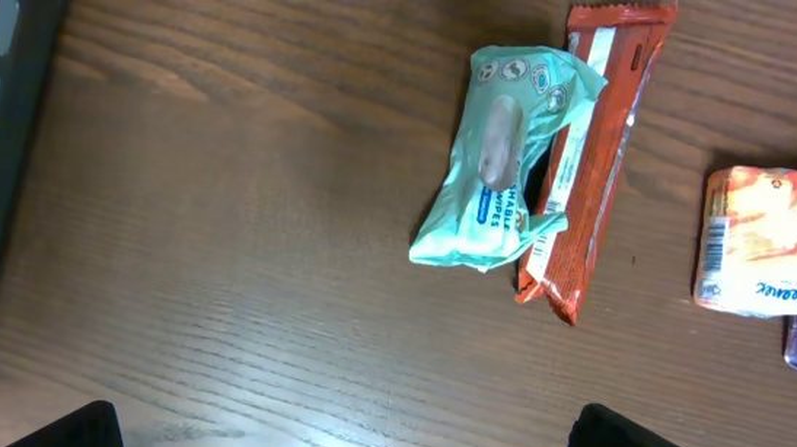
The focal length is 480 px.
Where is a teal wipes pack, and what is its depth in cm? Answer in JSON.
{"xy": [499, 162], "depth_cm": 22.2}
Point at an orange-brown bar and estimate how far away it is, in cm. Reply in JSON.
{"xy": [593, 146], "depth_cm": 23.4}
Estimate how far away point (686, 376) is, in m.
0.270
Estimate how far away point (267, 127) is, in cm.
26.5
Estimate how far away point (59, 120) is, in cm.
26.6
